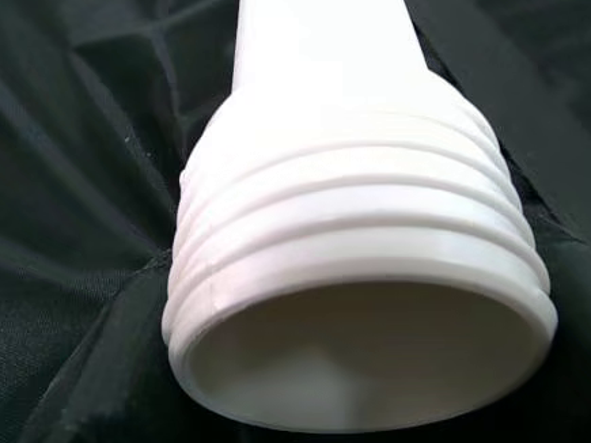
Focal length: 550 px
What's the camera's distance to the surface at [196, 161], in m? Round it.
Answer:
0.07 m
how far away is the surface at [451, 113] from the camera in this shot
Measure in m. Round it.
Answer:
0.07 m
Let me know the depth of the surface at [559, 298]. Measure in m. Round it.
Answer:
0.06 m
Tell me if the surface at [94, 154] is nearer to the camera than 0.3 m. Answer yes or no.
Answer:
Yes
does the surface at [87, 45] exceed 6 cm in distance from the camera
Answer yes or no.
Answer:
Yes
